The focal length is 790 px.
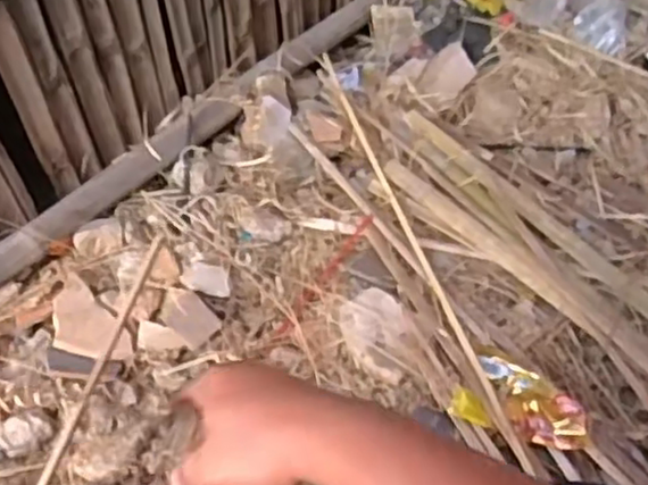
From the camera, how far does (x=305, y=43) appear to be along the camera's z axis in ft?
3.897

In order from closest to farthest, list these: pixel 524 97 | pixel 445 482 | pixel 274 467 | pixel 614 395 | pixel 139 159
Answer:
pixel 445 482, pixel 274 467, pixel 614 395, pixel 139 159, pixel 524 97

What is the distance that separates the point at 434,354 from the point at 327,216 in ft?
0.802

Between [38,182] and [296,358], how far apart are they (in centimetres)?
38.4

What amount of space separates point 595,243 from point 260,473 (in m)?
0.681

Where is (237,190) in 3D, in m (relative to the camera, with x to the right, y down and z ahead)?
(-0.118, -0.070, 1.037)

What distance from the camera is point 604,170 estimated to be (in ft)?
3.651

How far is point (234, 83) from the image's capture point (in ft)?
3.661

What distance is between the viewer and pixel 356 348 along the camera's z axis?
0.934 metres

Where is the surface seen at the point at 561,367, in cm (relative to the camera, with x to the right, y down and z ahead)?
(26.9, 14.3, 92.9)

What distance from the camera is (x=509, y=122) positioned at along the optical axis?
3.841 feet

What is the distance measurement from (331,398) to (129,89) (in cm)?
67.6

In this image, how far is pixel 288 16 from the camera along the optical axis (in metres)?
1.176

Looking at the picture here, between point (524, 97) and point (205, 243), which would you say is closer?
point (205, 243)

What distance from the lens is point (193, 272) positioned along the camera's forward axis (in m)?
0.940

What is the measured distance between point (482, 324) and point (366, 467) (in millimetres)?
575

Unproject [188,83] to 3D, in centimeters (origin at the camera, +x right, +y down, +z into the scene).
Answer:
(-19.0, -22.0, 106.8)

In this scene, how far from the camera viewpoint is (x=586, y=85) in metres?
1.187

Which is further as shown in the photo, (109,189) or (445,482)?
(109,189)

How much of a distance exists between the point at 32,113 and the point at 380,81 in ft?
1.772

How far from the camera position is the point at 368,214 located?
103.5 centimetres

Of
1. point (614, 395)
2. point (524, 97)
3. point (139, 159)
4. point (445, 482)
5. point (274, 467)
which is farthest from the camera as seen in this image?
point (524, 97)

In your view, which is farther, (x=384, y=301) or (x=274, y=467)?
(x=384, y=301)
